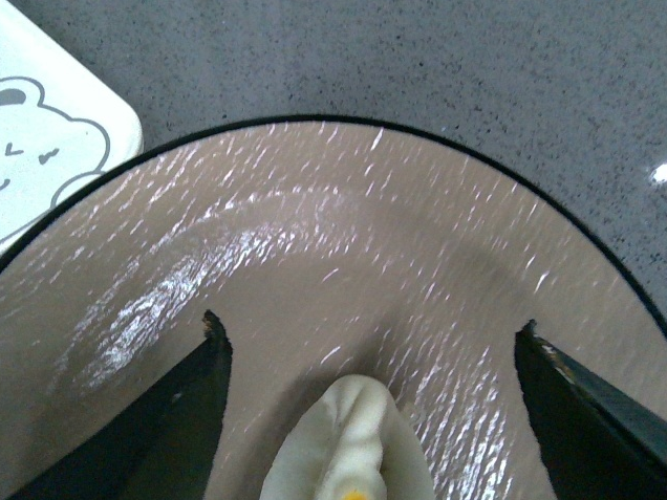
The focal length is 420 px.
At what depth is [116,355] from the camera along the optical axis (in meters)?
0.128

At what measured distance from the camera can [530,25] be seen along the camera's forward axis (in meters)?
0.290

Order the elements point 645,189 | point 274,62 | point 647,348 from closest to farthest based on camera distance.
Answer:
point 647,348 < point 645,189 < point 274,62

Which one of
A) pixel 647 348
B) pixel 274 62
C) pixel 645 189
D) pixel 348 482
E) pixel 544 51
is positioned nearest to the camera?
pixel 348 482

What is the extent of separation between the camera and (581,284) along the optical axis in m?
0.137

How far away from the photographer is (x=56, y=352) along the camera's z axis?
121 mm

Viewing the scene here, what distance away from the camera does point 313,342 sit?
14.1cm

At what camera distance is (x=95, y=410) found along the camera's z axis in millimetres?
122

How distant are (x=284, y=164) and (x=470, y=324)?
0.284ft

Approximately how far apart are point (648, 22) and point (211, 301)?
35.5 centimetres

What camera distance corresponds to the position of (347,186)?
0.155m

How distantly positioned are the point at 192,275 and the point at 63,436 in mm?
59

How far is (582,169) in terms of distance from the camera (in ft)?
0.735

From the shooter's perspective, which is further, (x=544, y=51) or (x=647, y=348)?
(x=544, y=51)

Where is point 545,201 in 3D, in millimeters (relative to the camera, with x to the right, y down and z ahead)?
(75, -17, 147)

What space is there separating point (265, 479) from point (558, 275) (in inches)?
4.39

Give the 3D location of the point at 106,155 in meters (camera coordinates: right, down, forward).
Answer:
(-0.111, -0.046, 0.204)

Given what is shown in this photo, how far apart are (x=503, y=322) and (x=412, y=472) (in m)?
0.059

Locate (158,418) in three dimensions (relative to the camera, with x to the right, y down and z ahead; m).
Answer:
(-0.029, 0.028, 0.068)

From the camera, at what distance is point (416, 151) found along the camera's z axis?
0.508 ft

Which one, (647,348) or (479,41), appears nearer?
(647,348)

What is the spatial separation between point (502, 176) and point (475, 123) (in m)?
0.099

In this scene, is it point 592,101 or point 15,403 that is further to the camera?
point 592,101
